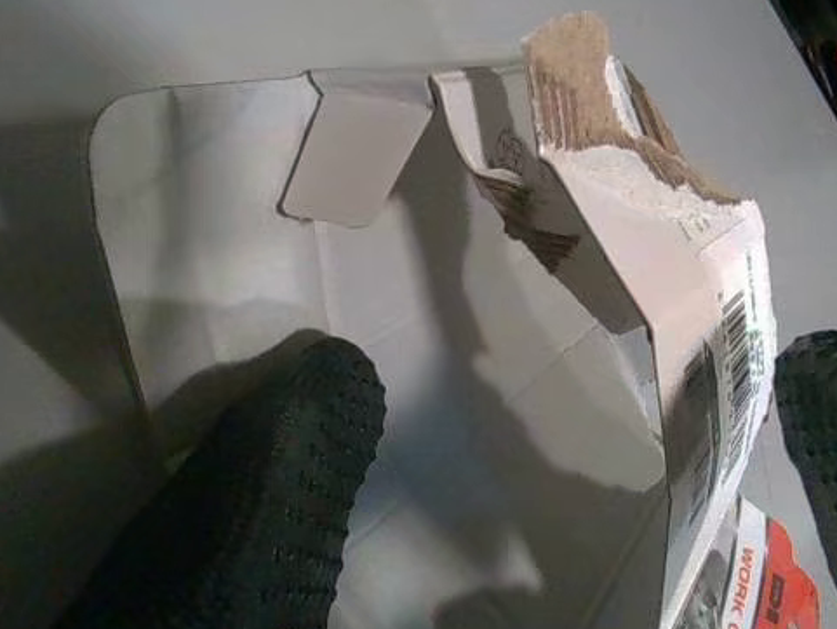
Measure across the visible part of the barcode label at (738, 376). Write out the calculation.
True span ≈ 2.8 cm
Endpoints: (737, 462), (739, 293)
Span in pixels = √((739 − 737)² + (462 − 293)²) = 169 px
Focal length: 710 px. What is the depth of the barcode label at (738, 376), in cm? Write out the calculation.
Depth = focal length × true span ÷ span in pixels = 710 × 2.8 ÷ 169 = 11.8 cm
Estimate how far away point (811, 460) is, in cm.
9.0
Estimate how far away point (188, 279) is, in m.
0.089
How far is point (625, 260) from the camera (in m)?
0.096
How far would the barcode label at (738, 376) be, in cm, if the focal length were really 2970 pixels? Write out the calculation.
Depth = focal length × true span ÷ span in pixels = 2970 × 2.8 ÷ 169 = 49.2 cm
